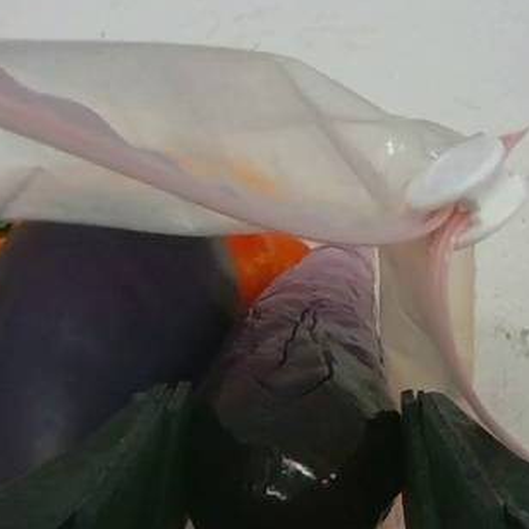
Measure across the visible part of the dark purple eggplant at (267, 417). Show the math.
Real span ~ 3.6 cm
Endpoints: (194, 417), (395, 417)
Span in pixels = 395 - 194 = 201 px
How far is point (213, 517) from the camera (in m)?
0.122
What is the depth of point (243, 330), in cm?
16.0
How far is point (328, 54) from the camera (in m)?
0.458
